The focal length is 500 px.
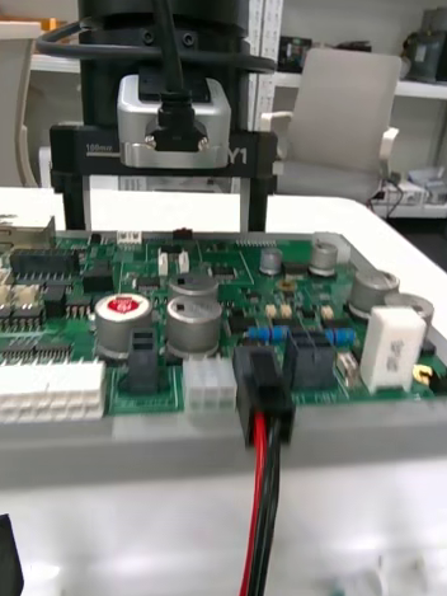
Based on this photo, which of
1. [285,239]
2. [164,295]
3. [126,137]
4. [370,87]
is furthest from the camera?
[370,87]

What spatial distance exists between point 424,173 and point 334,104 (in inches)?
44.30

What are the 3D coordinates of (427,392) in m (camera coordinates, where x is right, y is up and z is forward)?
(0.065, -0.030, 0.154)

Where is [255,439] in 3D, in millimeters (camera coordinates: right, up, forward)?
(8, -36, 127)

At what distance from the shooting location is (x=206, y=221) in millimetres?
751

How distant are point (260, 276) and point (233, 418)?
101 mm

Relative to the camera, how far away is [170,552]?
0.153m

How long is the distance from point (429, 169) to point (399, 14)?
920 mm

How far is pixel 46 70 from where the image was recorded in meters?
2.544

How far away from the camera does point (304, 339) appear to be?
6.15 inches

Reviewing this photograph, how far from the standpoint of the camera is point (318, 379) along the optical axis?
6.03 inches

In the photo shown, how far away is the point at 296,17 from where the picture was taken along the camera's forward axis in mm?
2733

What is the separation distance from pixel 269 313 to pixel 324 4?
3.058 m

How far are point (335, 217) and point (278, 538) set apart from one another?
2.367 ft

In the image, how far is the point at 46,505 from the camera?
14.6 centimetres

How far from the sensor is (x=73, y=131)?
0.243 m

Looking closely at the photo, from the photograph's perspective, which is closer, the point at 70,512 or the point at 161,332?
the point at 70,512

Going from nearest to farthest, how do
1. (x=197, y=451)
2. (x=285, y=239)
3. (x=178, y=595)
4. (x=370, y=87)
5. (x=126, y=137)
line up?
(x=197, y=451) → (x=178, y=595) → (x=126, y=137) → (x=285, y=239) → (x=370, y=87)

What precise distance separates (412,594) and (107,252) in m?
0.197

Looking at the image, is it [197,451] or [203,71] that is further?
[203,71]

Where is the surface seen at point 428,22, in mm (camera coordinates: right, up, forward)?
(1169, 1575, 2775)

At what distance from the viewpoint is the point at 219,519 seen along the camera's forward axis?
152 mm

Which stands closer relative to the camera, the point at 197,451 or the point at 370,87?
the point at 197,451
